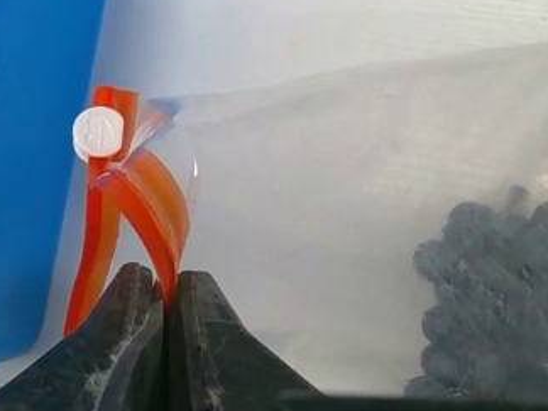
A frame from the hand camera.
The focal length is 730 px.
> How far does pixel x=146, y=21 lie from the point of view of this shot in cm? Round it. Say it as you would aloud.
Forty-eight centimetres
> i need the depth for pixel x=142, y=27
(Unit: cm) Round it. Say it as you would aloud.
Forty-eight centimetres
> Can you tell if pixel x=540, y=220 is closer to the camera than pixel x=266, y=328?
Yes
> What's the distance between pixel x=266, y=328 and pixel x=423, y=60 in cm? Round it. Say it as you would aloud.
Seventeen centimetres
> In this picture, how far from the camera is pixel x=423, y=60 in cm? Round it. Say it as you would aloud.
Thirty-eight centimetres
